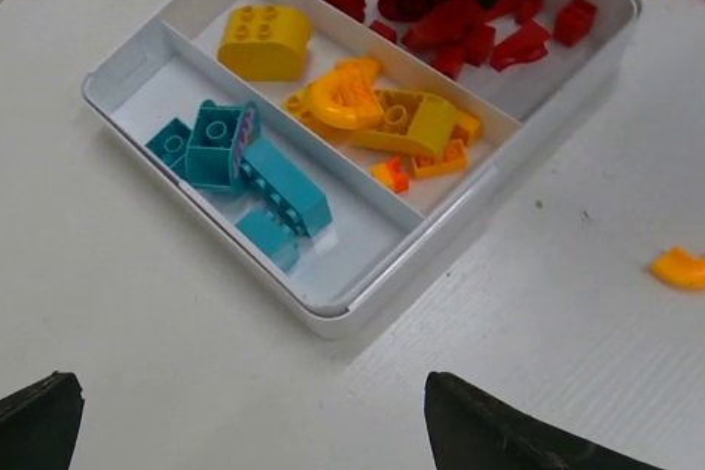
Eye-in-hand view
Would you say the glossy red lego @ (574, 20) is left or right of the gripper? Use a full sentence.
From the hand's current position, the glossy red lego @ (574, 20) is to the right.

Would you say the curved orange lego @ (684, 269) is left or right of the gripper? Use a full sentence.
From the hand's current position, the curved orange lego @ (684, 269) is to the right.

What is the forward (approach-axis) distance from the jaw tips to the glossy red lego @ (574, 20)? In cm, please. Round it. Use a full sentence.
Projected onto the approach axis, the distance from the fingertips to the glossy red lego @ (574, 20) comes to 29 centimetres.

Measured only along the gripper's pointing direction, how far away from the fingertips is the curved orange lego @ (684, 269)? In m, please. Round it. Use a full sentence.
Projected onto the approach axis, the distance from the fingertips to the curved orange lego @ (684, 269) comes to 0.14 metres.

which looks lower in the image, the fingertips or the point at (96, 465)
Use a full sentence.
In the image, the point at (96, 465) appears lower than the fingertips.

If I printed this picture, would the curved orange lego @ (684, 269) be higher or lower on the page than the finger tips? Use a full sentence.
In the picture, the curved orange lego @ (684, 269) appears higher than the finger tips.

